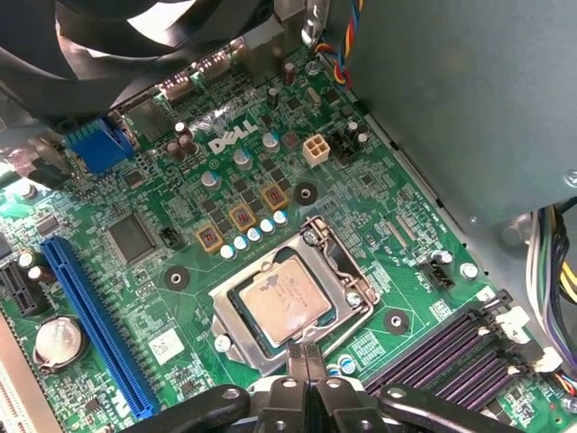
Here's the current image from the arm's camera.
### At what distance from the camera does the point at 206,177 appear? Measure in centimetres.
17.2

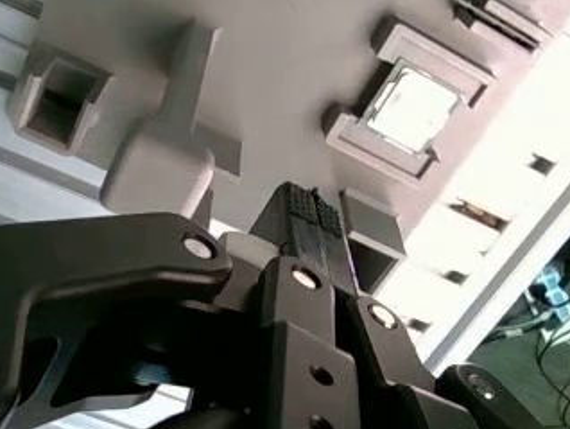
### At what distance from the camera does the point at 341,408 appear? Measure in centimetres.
9.1

